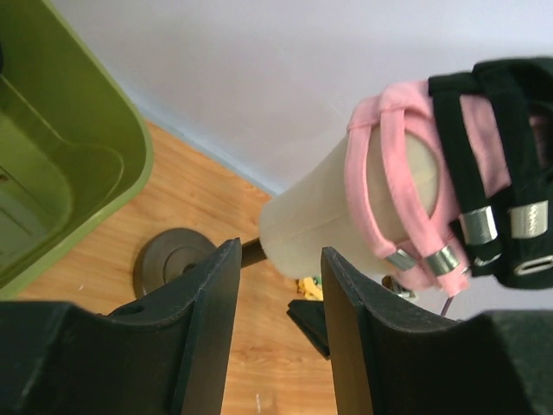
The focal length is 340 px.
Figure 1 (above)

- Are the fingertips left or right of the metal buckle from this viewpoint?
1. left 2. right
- 1
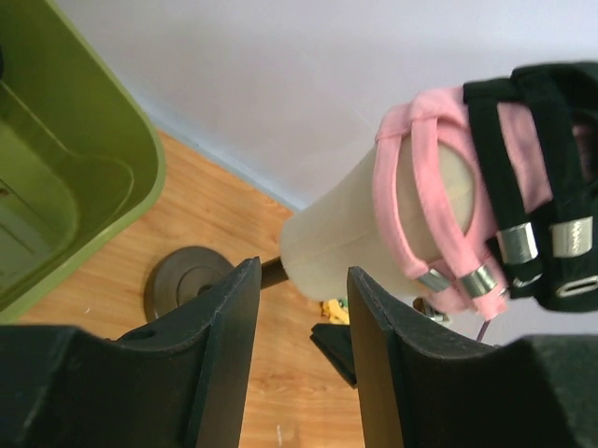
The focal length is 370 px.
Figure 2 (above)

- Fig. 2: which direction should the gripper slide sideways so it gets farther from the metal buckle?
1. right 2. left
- 2
